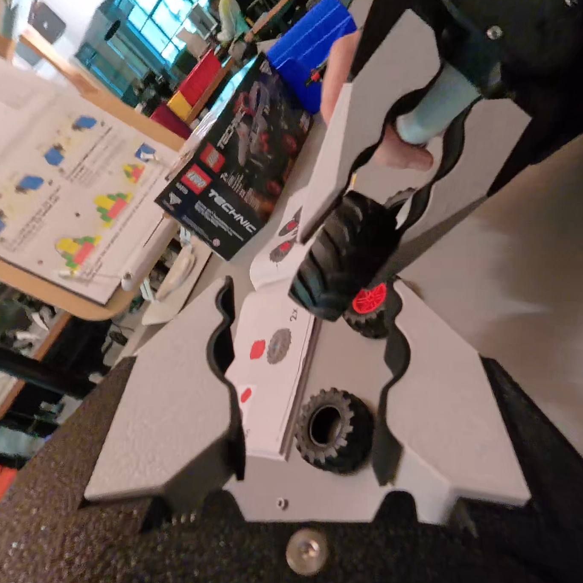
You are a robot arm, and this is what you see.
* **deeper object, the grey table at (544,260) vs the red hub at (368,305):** The red hub.
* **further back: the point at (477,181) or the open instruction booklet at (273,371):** The open instruction booklet at (273,371).
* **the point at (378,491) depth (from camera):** 20.1 centimeters.
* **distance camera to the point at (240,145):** 54.2 centimeters.
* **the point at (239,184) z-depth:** 53.1 centimeters.
